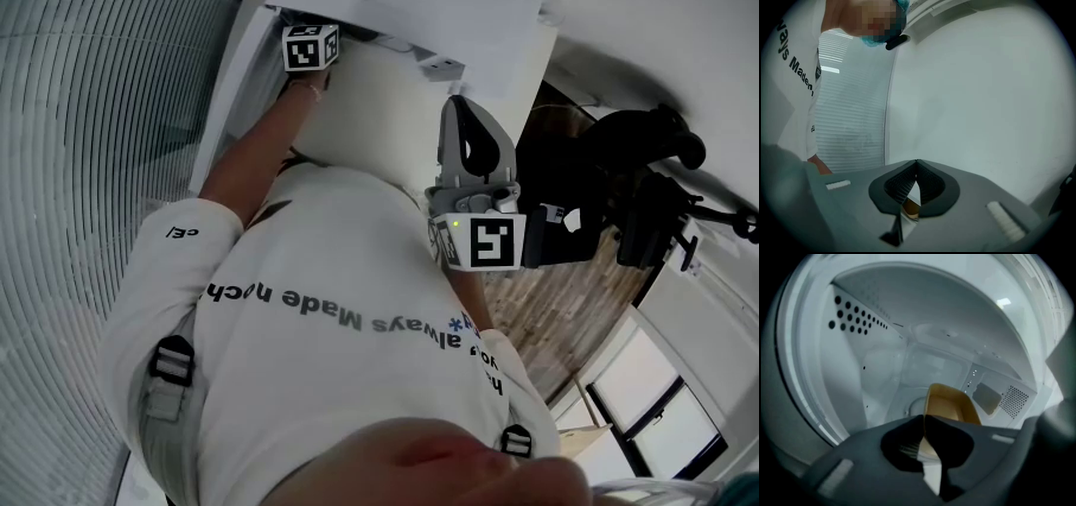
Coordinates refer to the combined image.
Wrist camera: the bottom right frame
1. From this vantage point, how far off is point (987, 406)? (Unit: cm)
Around 18.8 centimetres.
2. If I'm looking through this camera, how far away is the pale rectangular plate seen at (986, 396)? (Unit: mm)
Around 203 millimetres.
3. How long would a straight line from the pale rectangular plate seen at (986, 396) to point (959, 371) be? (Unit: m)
Around 0.165 metres.
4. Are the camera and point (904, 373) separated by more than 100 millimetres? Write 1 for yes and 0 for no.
1
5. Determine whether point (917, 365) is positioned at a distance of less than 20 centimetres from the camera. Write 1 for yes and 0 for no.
0
